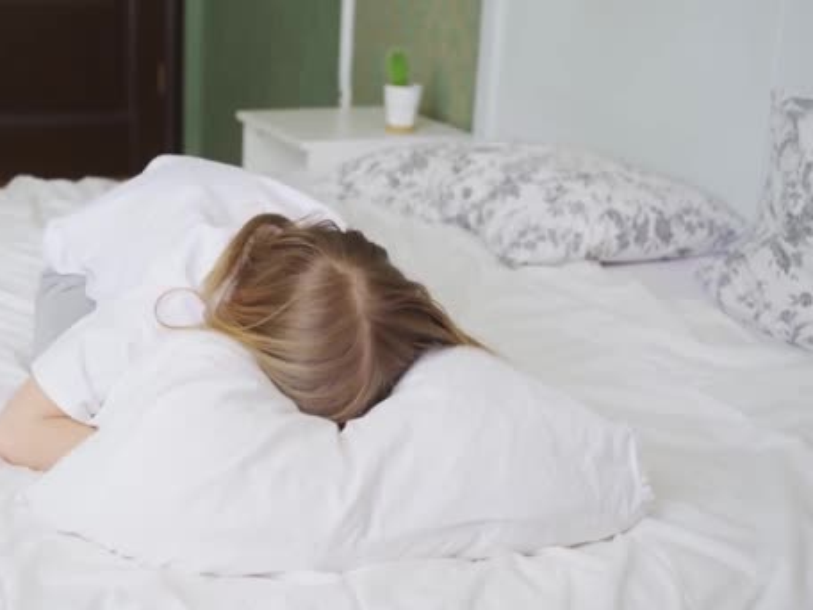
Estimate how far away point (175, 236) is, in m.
1.533
